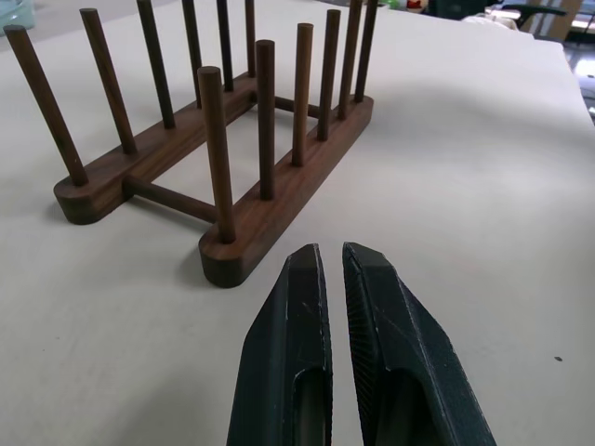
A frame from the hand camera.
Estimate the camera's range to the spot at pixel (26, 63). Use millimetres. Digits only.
161
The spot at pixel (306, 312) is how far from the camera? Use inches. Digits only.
2.7
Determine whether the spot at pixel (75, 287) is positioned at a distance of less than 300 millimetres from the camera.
Yes
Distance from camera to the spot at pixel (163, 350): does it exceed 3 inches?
Yes
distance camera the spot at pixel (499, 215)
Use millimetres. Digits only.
224
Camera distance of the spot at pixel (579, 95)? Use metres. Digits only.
0.381
